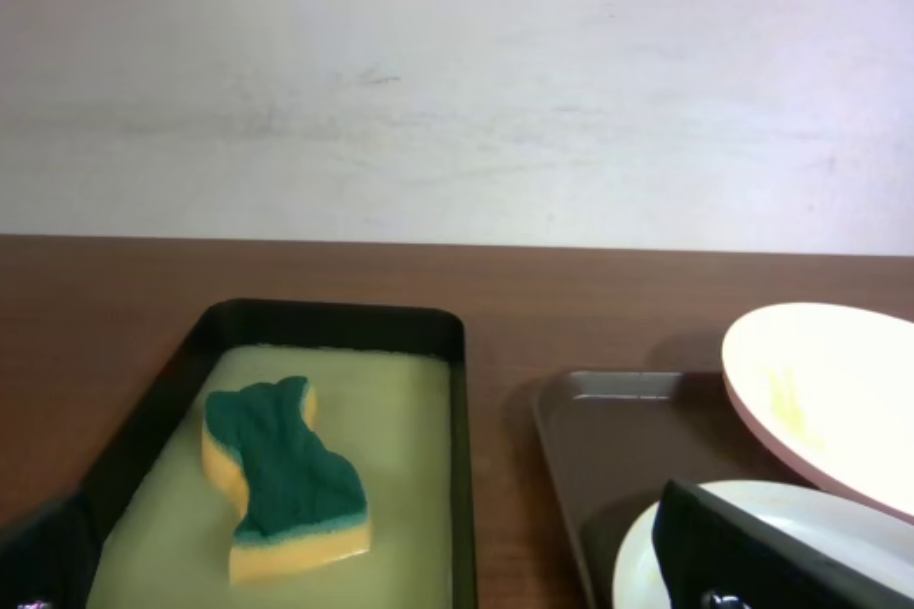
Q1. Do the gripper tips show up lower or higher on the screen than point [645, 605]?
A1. The gripper tips are higher in the picture.

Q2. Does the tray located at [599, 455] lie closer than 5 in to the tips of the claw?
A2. No

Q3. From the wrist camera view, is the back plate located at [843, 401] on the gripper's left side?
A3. No

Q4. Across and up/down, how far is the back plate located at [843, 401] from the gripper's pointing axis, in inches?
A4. Go 11.9 in right and 5.5 in down.

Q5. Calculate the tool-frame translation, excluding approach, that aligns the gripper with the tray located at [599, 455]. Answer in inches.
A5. Shift 5.2 in right and 6.0 in down.

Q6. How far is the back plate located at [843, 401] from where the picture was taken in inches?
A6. It's roughly 14.4 in from the lens.

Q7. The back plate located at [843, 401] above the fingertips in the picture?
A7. Yes.

